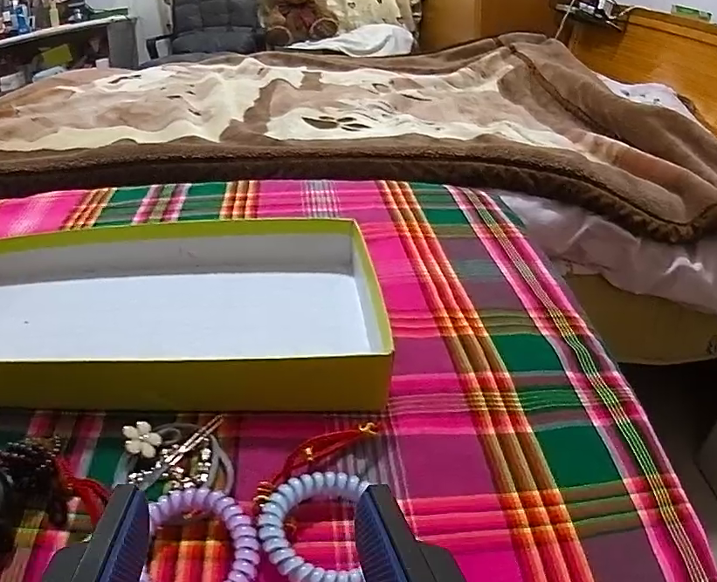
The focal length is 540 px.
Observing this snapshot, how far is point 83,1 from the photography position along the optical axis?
7.100 feet

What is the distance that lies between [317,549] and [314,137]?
81.8cm

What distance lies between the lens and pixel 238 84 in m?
1.305

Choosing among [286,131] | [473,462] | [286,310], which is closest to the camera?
[473,462]

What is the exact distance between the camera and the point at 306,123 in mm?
1000

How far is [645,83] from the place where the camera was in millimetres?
1382

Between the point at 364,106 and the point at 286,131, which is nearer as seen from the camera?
the point at 286,131

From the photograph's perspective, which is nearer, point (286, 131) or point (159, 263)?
point (159, 263)

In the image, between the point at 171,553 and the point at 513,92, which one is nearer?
the point at 171,553

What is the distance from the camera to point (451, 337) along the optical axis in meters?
0.309

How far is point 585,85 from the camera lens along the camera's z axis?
117.3 cm

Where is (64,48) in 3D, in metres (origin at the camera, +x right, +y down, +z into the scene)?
(-1.354, -1.257, 2.168)

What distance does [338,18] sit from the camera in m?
2.455

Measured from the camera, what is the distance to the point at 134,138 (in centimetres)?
85.2

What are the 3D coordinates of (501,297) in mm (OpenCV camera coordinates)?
(96, 3, 351)

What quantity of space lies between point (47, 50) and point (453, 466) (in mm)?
2771

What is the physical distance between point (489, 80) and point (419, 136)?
34.02 inches

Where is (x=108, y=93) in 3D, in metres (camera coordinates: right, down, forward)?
(-0.622, -0.541, 1.238)

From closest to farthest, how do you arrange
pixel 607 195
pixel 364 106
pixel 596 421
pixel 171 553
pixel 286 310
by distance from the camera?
1. pixel 171 553
2. pixel 596 421
3. pixel 286 310
4. pixel 607 195
5. pixel 364 106

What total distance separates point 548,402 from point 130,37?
8.791ft

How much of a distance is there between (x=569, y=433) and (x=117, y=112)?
108.2 cm

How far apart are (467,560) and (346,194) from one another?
0.361 m

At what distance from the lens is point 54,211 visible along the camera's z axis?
0.447 metres
